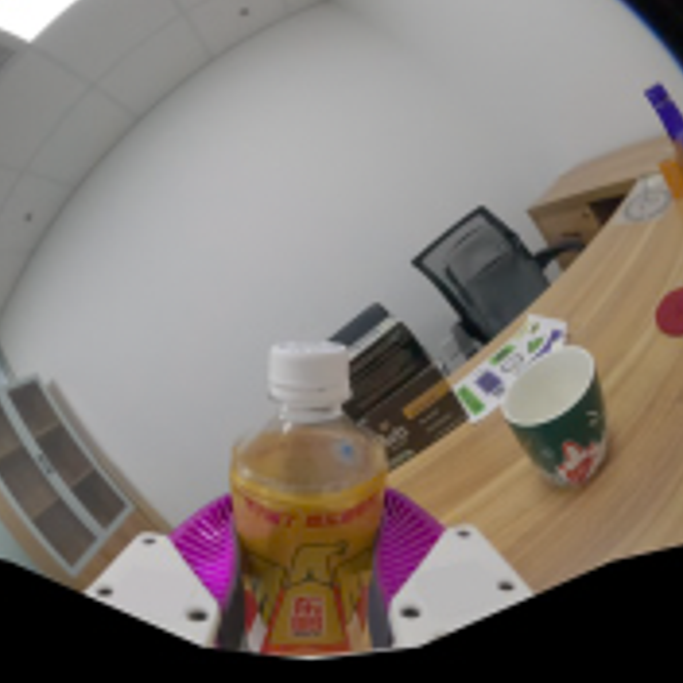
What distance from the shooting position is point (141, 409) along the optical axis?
1673mm

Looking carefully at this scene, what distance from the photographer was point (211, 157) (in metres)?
1.488

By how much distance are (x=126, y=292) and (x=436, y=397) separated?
5.788 ft

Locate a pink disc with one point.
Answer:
[681, 312]

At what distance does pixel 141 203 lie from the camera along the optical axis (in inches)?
59.30

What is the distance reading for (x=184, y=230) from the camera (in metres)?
1.543

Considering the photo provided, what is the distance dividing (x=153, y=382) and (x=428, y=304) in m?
1.516

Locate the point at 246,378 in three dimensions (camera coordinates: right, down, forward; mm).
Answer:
(-479, 186, 1663)

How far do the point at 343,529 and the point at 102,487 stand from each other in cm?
222.4

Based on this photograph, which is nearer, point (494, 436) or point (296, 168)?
point (494, 436)

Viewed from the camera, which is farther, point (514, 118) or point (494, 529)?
point (514, 118)

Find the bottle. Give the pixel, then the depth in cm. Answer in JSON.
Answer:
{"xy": [308, 502], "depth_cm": 8.4}

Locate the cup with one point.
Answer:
(556, 409)

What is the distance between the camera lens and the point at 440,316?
1641mm

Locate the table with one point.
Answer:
(615,308)

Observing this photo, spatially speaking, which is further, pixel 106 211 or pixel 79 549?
pixel 106 211

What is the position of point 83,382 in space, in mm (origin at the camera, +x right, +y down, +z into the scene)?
(-1587, 244, 1640)

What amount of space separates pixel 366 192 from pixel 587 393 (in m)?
1.563

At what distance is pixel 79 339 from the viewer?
1600mm

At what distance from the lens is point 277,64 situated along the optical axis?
1.408 metres

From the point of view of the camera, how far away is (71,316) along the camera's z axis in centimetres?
157.6
